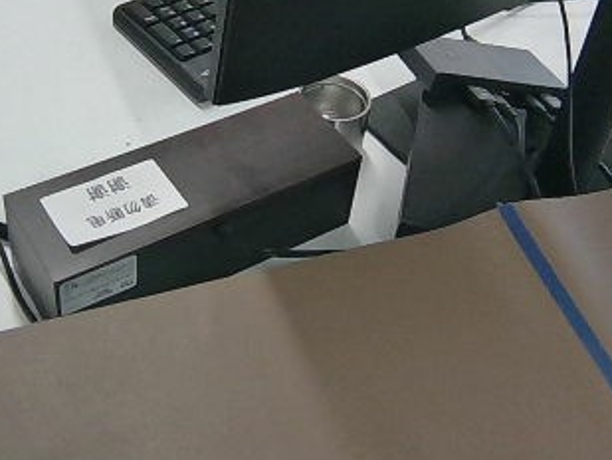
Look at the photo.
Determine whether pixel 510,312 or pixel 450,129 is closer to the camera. Pixel 510,312.
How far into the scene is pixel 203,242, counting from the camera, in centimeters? 58.5 cm.
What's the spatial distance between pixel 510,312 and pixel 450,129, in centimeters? 22.7 cm.
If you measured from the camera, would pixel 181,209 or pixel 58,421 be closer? Pixel 58,421.
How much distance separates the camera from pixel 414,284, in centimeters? 51.2 cm.
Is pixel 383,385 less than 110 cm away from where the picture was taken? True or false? True.
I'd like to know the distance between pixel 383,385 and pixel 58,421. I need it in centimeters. 15.7 cm.
